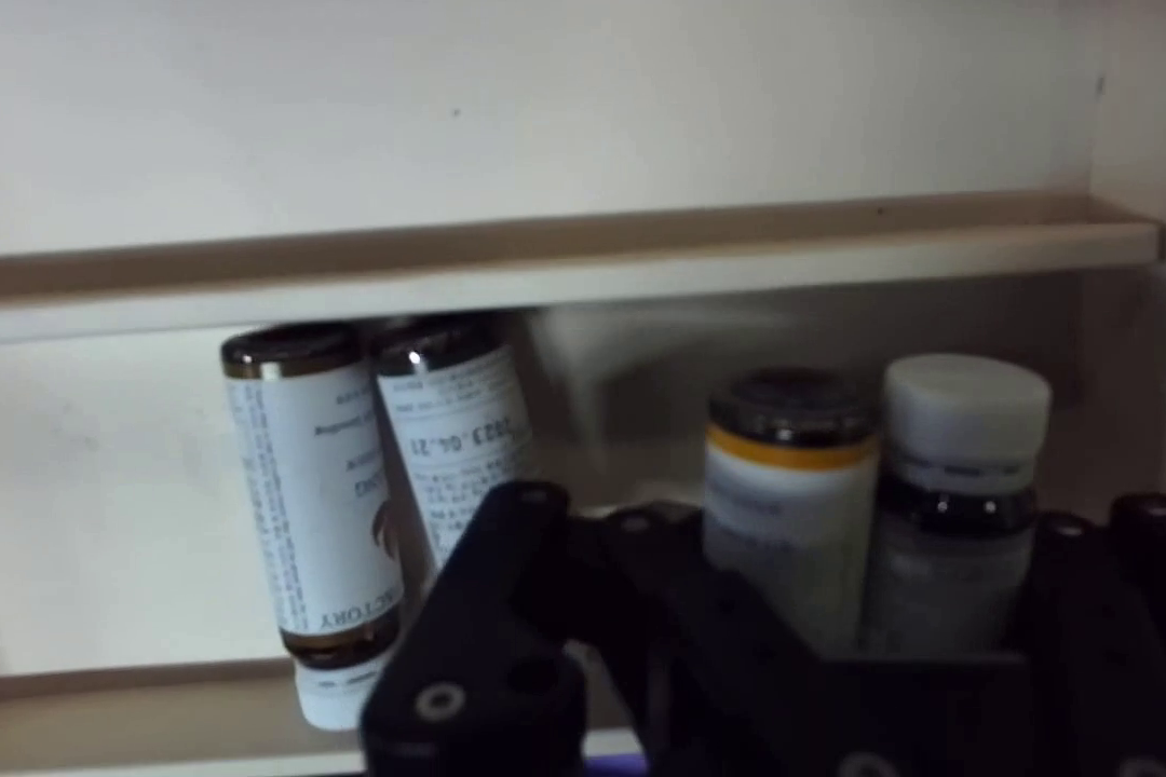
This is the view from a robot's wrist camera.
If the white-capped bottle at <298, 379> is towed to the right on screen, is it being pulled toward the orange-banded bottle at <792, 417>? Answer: Yes
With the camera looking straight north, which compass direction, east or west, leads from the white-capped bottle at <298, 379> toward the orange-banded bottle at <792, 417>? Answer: East
